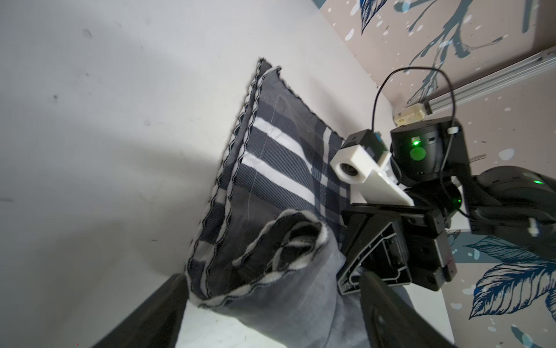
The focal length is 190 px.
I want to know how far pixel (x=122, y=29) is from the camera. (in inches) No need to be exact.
Roughly 5 inches.
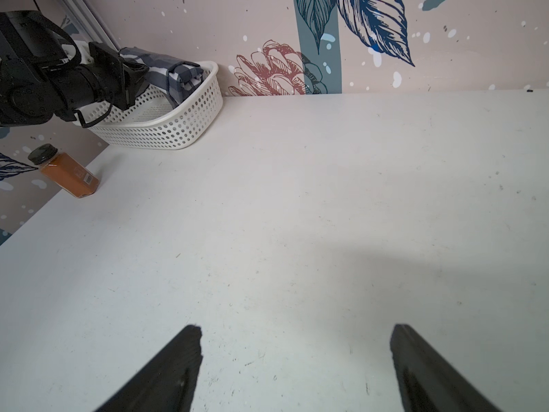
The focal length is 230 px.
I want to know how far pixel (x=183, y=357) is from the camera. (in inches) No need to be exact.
Roughly 4 inches.
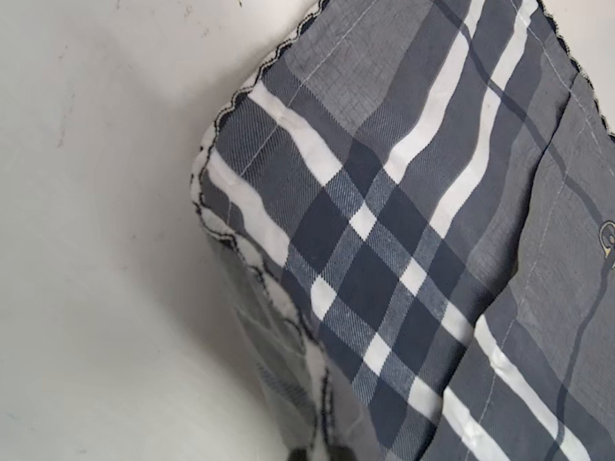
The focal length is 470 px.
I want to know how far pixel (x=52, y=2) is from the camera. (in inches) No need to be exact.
Roughly 6 inches.
